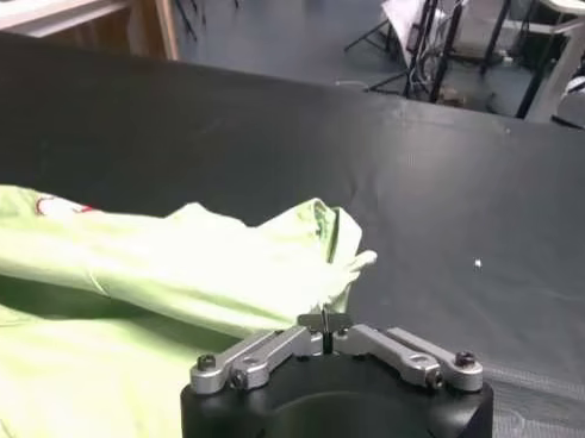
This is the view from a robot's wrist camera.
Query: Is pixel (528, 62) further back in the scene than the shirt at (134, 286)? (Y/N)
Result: Y
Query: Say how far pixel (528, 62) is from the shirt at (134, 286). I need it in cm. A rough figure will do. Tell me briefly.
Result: Straight-line distance, pixel (528, 62) to the shirt at (134, 286): 395 cm.
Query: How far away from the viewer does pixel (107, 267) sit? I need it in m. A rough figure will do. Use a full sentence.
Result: Seen from the camera, pixel (107, 267) lies at a depth of 0.24 m.
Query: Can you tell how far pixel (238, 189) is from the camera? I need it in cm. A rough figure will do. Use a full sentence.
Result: From where the picture was taken, pixel (238, 189) is about 39 cm away.
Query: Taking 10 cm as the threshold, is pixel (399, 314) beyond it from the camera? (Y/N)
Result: Y
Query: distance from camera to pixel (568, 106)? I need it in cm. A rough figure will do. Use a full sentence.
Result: The z-distance from the camera to pixel (568, 106) is 232 cm.
